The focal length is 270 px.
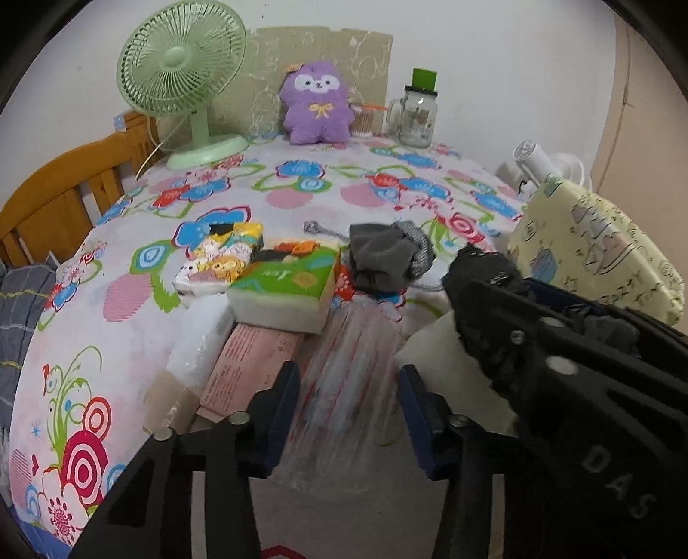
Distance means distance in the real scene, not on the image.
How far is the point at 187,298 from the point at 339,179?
0.25m

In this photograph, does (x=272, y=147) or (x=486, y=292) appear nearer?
(x=486, y=292)

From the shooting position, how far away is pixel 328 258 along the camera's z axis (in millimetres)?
160

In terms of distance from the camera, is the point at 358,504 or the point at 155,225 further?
the point at 155,225

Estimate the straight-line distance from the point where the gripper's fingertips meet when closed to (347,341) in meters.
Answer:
0.03

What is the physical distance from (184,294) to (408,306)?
0.504 ft

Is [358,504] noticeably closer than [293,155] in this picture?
Yes

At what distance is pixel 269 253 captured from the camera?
0.547 ft

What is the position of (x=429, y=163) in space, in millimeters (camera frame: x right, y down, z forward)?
(152, -253, 425)

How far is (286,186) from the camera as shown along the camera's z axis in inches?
11.82

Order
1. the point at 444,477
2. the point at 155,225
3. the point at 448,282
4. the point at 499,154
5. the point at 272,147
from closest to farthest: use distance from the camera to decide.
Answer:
the point at 444,477 → the point at 448,282 → the point at 155,225 → the point at 272,147 → the point at 499,154

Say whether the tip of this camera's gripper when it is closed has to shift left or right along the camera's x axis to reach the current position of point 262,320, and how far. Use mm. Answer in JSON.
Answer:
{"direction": "left", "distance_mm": 47}

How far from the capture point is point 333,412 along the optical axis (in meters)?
0.13

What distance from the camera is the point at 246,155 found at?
40.2 centimetres

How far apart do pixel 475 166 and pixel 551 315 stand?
0.54m

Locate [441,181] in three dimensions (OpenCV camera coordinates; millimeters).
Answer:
(144, -183, 359)

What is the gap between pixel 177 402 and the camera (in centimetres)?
10.7

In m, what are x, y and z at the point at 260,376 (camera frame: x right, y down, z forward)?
(-0.044, 0.039, 0.127)

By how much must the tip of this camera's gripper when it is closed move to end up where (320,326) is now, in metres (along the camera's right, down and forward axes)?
(-0.014, -0.021, 0.009)

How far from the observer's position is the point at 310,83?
39.2 centimetres

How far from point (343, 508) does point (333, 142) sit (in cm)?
54.9

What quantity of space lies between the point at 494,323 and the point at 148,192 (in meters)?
0.46

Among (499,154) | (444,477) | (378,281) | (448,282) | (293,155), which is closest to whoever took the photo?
(444,477)

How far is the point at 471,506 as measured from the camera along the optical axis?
0.04m

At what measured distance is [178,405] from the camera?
4.19 inches

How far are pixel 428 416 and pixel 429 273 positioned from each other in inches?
5.80

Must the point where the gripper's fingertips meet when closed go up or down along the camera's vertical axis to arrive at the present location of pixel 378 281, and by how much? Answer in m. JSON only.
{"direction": "up", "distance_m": 0.046}
